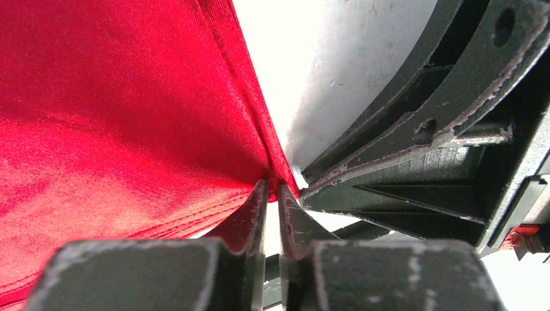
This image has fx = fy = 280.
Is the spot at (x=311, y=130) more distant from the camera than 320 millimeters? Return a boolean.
false
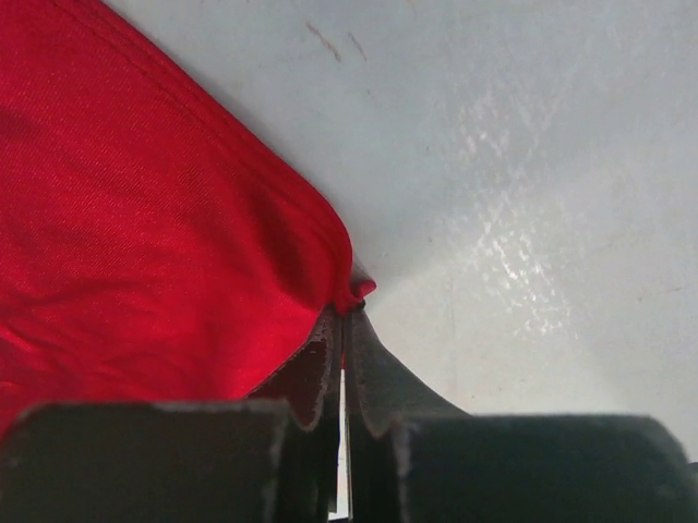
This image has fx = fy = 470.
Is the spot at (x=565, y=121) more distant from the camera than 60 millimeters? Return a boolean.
true
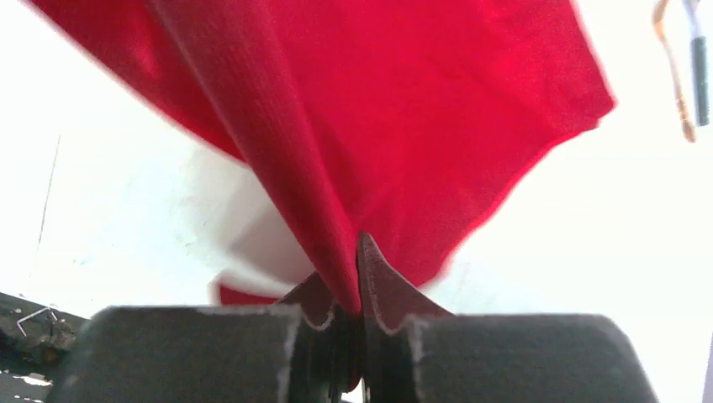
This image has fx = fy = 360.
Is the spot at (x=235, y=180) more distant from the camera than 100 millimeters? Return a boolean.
true
